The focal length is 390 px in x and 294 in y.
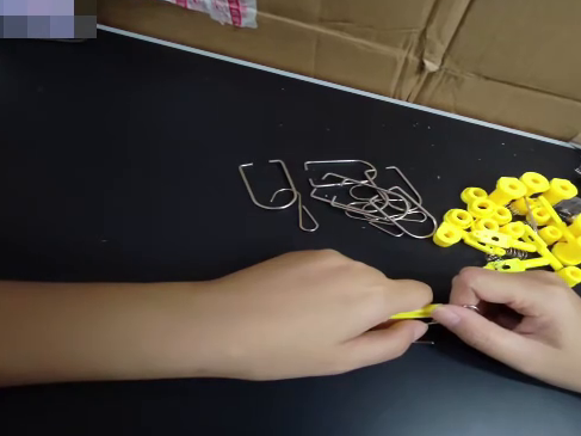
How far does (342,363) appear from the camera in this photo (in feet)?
0.595

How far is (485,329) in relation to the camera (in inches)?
7.21

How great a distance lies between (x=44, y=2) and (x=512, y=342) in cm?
42.6

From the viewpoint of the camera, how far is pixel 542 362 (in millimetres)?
174

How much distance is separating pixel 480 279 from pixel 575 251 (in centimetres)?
13.5

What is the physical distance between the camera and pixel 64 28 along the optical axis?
0.324 meters

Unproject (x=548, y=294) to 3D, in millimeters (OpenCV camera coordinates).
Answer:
(126, 51, 172)

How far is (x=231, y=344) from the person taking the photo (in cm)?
17.3

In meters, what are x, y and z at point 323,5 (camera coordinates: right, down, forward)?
(0.026, -0.231, 0.309)

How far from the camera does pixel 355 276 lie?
18.8 centimetres

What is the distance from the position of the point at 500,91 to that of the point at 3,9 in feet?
1.288

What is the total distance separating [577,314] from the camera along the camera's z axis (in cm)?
17.2

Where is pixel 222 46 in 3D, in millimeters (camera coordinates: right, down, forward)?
(-62, -217, 384)

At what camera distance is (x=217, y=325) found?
0.174 meters

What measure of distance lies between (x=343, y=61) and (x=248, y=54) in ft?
0.303

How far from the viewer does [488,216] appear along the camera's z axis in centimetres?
26.9
